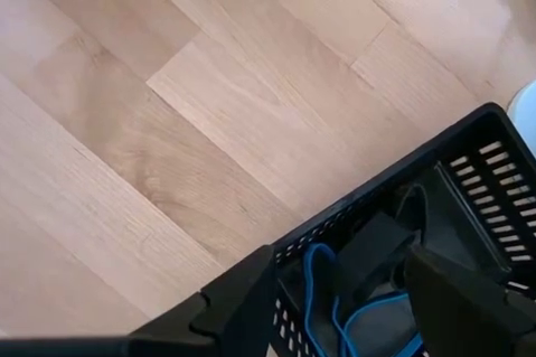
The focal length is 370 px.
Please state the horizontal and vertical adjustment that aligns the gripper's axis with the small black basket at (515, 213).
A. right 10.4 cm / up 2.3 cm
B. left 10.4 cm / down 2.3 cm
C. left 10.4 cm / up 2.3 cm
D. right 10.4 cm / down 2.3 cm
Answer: D
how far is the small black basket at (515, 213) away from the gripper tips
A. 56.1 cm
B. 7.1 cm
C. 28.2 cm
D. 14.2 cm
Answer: D
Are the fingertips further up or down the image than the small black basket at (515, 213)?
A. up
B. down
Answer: B
